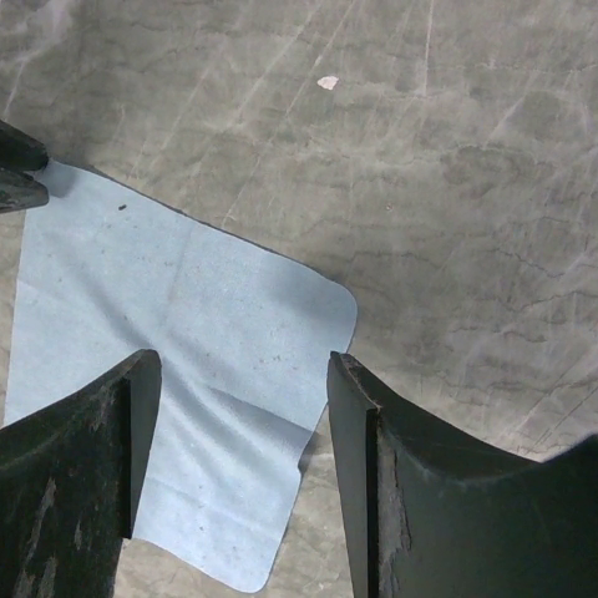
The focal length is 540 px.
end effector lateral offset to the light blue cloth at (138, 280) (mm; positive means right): -41
